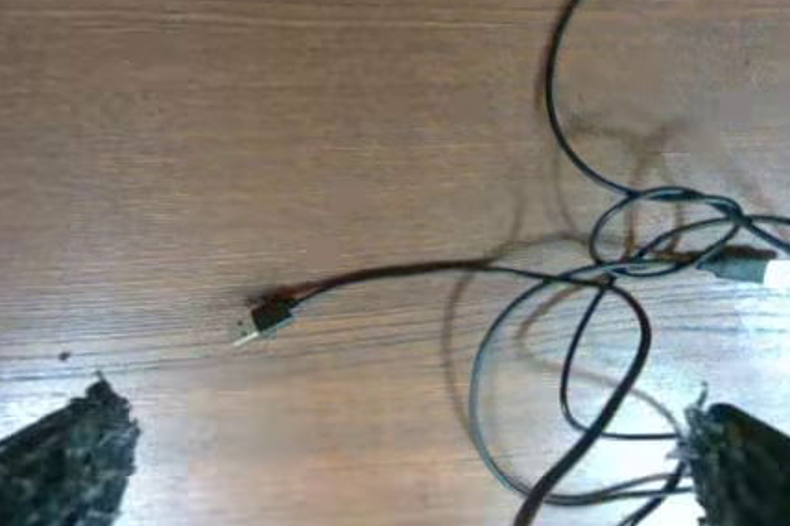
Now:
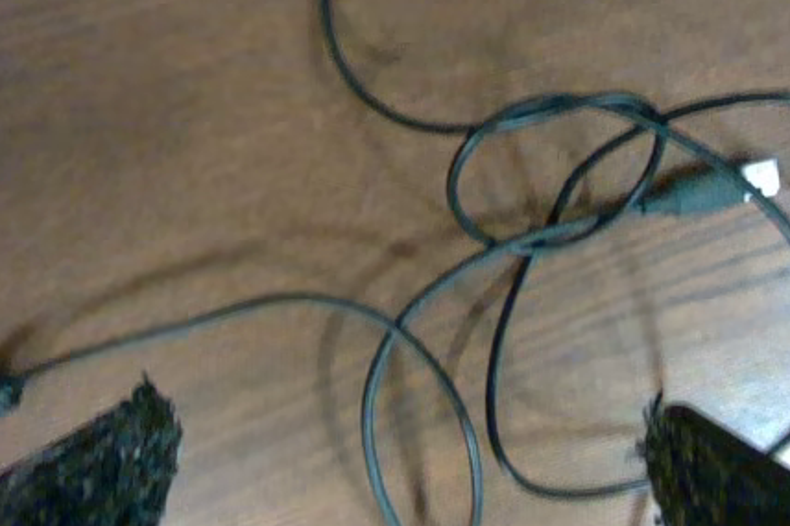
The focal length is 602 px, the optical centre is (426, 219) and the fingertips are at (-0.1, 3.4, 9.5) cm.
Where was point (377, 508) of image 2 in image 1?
[466, 399]
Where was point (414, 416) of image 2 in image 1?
[501, 351]
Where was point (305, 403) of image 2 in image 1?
[432, 327]
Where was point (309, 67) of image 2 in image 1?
[520, 108]
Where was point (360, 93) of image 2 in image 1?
[561, 142]
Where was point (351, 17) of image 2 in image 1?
[563, 82]
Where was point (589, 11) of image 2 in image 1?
[723, 127]
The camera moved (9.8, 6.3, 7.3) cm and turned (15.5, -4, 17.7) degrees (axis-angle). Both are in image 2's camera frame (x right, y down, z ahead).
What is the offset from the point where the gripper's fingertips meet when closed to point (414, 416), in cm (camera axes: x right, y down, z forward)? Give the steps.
Match in image 1: (501, 351)
Lens distortion: small
With the camera's turn undone = (501, 351) rotated by (-15.5, 4, -17.7) degrees = (621, 497)
Shift in x = 621 - 414 = 207 px
Pixels from centre = 621 - 426 = 195 px
Depth = (focal length * move right - pixels from centre * move ahead) / shift = (602 * 9.8 - 195 * 7.3) / 207 = (5899.6 - 1423.5) / 207 = 4476.1 / 207 = 21.6 cm
Right of the camera = (x - centre x) * depth / focal length = (414 - 426) * 21.6 / 602 = -0.4 cm
Down from the camera = (y - centre y) * depth / focal length = (416 - 219) * 21.6 / 602 = 7.1 cm
From the fingertips = (right, down, depth) - fingertips = (-0.4, 7.1, 21.6) - (-0.1, 3.4, 9.5) = (-0.3, 3.7, 12.1) cm
Would closing now pinch that exact spot? no
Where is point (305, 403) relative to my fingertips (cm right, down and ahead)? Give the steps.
Match in image 1: (432, 327)
Lens distortion: small
With the camera's turn undone = (432, 327) rotated by (-15.5, 4, -17.7) degrees = (539, 492)
Shift in x = 539 - 305 = 234 px
Pixels from centre = 539 - 426 = 113 px
Depth = (focal length * move right - pixels from centre * move ahead) / shift = (602 * 9.8 - 113 * 7.3) / 234 = (5899.6 - 824.9) / 234 = 5074.7 / 234 = 21.7 cm
Right of the camera = (x - centre x) * depth / focal length = (305 - 426) * 21.7 / 602 = -4.4 cm
Down from the camera = (y - centre y) * depth / focal length = (403 - 219) * 21.7 / 602 = 6.6 cm
From the fingertips = (right, down, depth) - fingertips = (-4.4, 6.6, 21.7) - (-0.1, 3.4, 9.5) = (-4.3, 3.2, 12.2) cm
Would closing now pinch that exact spot? no
